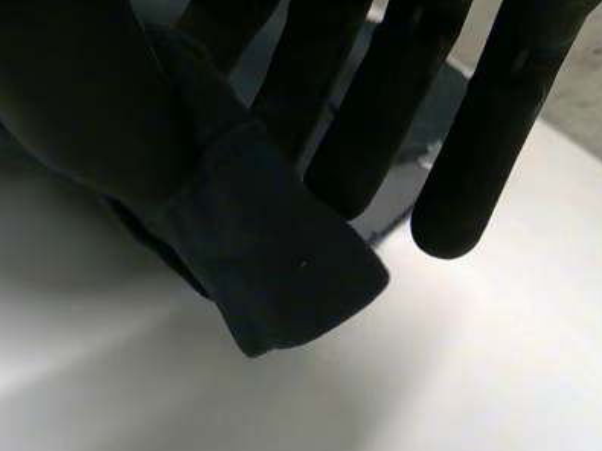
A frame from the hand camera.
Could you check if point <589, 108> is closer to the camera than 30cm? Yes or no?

no

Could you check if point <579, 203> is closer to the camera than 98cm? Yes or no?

yes

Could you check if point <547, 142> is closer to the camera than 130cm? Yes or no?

yes

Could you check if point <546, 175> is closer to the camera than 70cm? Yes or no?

yes

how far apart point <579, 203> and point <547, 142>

8.4cm

